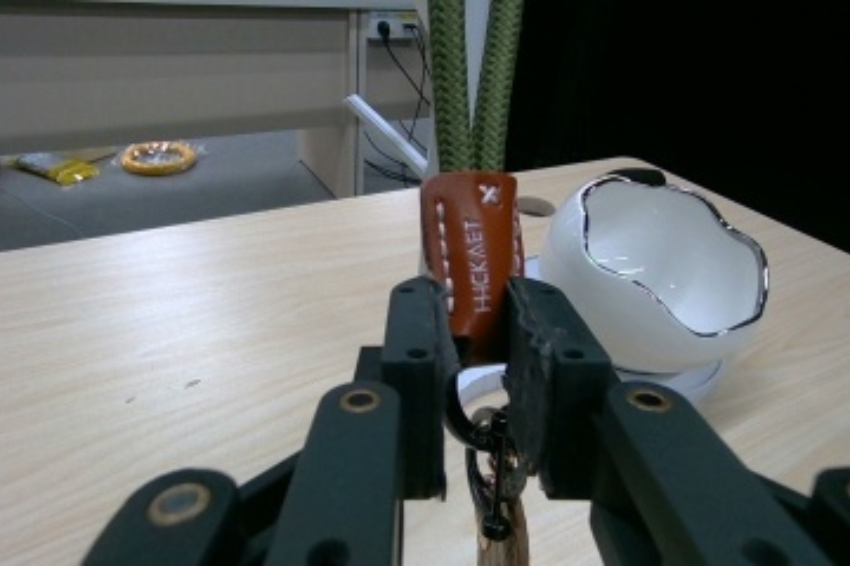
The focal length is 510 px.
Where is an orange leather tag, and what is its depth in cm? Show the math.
Position in the image: (471, 234)
Opposite edges: (467, 173), (482, 364)
Span in pixels = sqrt((482 - 467)^2 + (364 - 173)^2) = 192 px
True span: about 4.1 cm
Depth = focal length * true span / span in pixels = 510 * 4.1 / 192 = 10.9 cm
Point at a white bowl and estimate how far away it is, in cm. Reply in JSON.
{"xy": [659, 274], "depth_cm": 36.9}
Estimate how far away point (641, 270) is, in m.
0.366
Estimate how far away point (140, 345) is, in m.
0.322
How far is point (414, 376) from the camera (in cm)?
7.6
